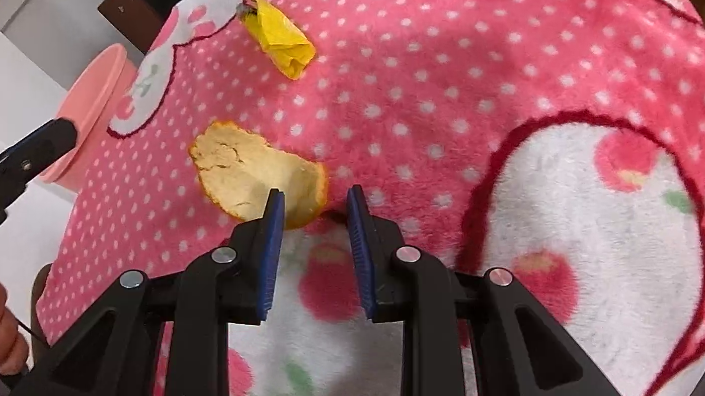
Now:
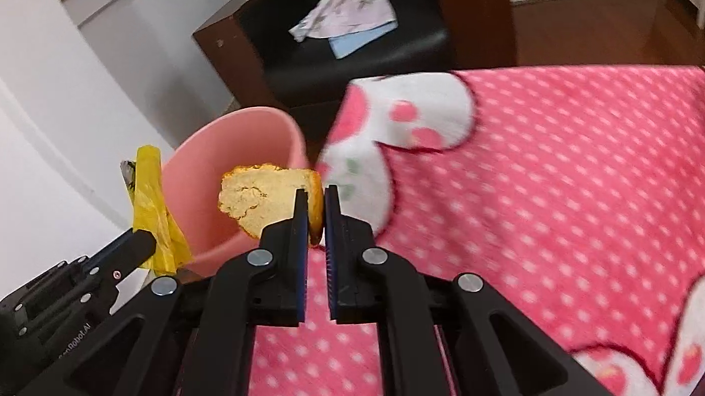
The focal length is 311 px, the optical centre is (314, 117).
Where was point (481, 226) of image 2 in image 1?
[215, 88]
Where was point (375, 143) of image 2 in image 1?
[172, 46]
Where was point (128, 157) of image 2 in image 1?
hidden
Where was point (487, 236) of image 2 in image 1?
[217, 95]
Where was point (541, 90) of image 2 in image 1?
out of view
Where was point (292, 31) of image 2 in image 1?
out of view
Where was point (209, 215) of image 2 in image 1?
hidden
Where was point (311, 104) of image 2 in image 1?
hidden
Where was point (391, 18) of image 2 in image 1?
out of view
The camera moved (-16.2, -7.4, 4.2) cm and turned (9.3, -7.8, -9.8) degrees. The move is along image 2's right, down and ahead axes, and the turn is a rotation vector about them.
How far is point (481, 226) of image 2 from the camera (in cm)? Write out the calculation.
In image 1: (215, 88)
Lens distortion: too large to triangulate
Depth ≈ 19.1 cm
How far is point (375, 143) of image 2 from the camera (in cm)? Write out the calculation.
In image 1: (172, 46)
Lens distortion: too large to triangulate
Depth ≈ 30.0 cm
